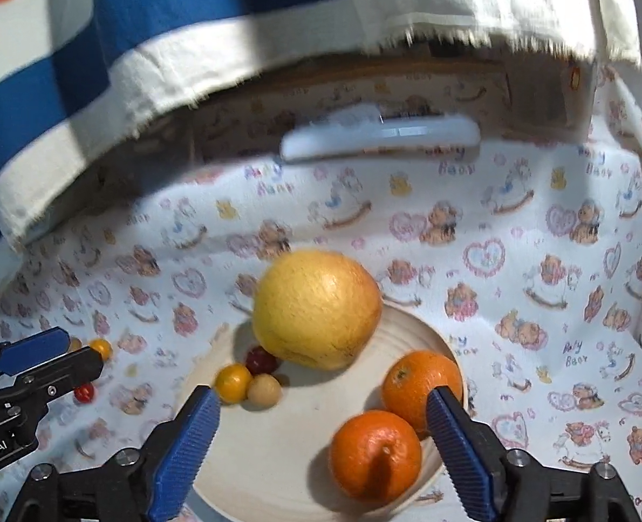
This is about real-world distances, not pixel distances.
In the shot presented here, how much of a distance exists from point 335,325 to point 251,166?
137 mm

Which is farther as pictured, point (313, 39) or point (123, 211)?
point (123, 211)

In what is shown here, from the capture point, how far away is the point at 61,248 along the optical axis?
0.292 meters

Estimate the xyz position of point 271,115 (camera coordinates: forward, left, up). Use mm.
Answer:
(328, 53, 157)

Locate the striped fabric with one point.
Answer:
(53, 72)

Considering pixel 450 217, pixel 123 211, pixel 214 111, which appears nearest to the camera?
pixel 450 217

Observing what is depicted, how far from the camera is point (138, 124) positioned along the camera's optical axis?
0.170 m

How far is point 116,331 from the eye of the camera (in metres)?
0.333

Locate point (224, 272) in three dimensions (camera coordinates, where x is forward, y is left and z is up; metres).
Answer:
(0.289, 0.086, -0.009)

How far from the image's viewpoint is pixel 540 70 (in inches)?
7.39

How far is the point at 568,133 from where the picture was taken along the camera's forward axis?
20.1 centimetres

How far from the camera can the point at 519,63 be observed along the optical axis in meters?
0.201

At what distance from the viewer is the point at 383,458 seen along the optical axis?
0.135 m

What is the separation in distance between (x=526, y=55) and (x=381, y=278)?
232 mm

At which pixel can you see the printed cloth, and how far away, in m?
(565, 283), 0.220 m

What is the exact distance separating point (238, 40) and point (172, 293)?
240 mm

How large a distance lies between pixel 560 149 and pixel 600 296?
0.436 ft

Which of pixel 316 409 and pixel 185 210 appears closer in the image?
pixel 316 409

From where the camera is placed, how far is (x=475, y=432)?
7.6 cm
